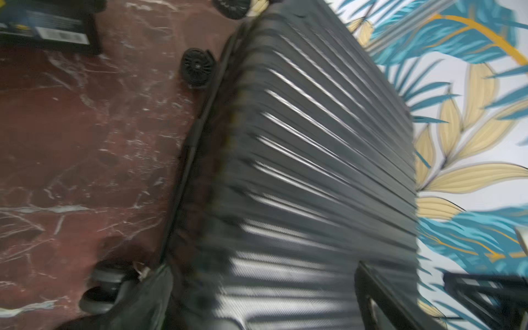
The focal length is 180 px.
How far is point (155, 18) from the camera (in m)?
0.329
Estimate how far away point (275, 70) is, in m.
0.164
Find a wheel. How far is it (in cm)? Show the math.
Pixel: (197, 65)
Endpoints: (191, 86), (201, 49)
Size in pixels = √((201 - 191)² + (86 - 49)²) = 38 px
Actual size ≈ 7.0 cm
Depth = focal length × actual size / size in pixels = 180 × 7.0 / 38 = 33.2 cm
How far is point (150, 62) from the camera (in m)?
0.314
